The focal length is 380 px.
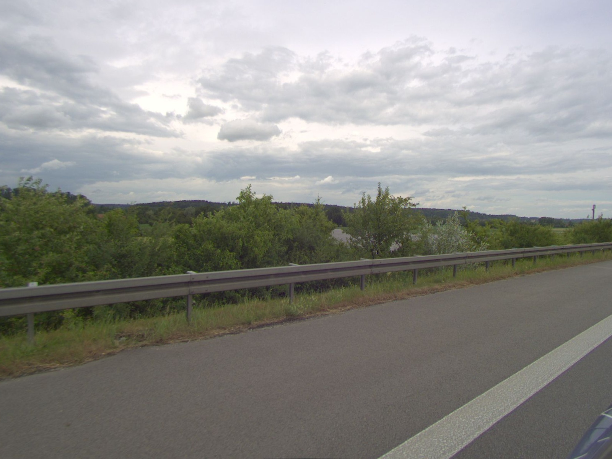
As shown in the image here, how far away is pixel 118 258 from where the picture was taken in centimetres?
809

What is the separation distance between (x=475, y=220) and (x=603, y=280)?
12.6 metres

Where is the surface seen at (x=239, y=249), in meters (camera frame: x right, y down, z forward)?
(-1.68, 0.49, 9.68)

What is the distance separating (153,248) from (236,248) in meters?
2.01

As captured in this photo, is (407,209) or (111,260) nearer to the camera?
(111,260)

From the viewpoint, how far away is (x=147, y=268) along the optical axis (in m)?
8.51

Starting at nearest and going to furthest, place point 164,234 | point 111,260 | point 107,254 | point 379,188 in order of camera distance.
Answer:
point 107,254 < point 111,260 < point 164,234 < point 379,188

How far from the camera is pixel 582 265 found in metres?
14.2

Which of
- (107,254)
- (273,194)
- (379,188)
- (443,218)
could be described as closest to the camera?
(107,254)

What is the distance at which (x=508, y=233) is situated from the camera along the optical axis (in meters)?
21.5

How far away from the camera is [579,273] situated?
38.8ft

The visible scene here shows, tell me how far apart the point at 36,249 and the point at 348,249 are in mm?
8732

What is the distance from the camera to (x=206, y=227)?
10.2m

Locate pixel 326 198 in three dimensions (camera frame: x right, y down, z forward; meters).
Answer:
(0.83, -1.22, 15.48)

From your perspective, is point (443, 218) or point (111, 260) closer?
point (111, 260)

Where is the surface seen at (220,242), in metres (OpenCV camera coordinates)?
(-2.21, 0.33, 9.84)

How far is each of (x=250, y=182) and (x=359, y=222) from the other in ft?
17.1

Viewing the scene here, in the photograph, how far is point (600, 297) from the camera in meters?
8.00

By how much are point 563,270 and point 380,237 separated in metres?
6.28

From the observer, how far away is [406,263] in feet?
29.0

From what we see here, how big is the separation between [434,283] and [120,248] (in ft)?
22.3

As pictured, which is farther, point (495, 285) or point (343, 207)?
point (343, 207)

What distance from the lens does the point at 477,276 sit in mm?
10062
